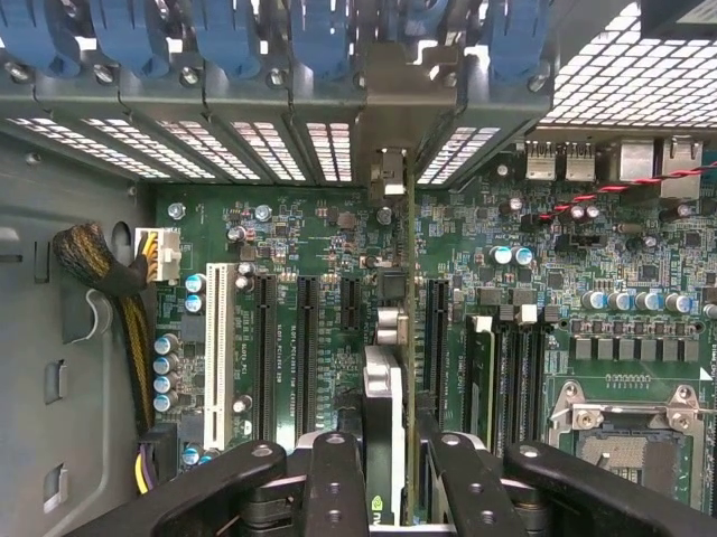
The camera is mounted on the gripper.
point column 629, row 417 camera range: 21 centimetres
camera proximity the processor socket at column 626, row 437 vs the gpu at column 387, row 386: The gpu
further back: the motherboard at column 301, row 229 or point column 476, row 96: The motherboard at column 301, row 229
